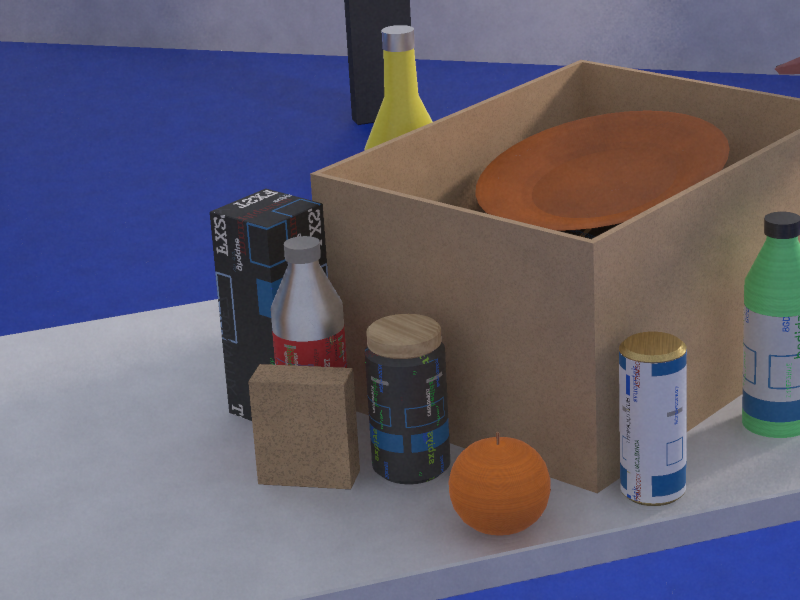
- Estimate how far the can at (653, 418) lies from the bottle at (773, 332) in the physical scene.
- Approximately 0.5 feet
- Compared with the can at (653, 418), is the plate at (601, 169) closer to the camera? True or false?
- False
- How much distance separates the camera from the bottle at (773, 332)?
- Approximately 5.4 feet
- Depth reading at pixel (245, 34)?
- Approximately 17.6 feet
